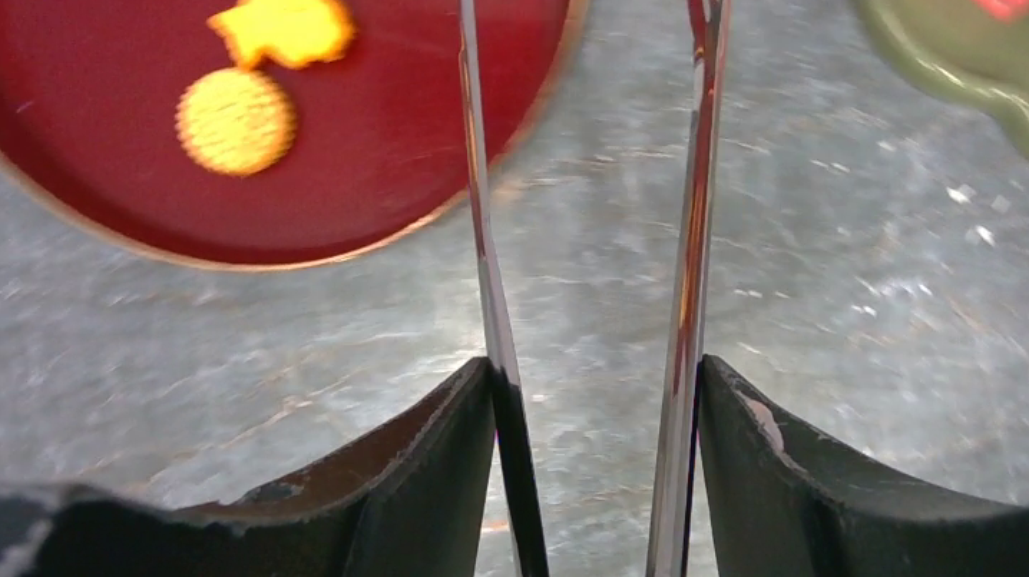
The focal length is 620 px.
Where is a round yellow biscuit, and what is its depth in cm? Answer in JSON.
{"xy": [237, 110], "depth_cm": 28.4}
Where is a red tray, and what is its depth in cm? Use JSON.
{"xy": [101, 40], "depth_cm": 29.3}
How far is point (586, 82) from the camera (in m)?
0.30
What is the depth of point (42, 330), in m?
0.30
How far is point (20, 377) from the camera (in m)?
0.30
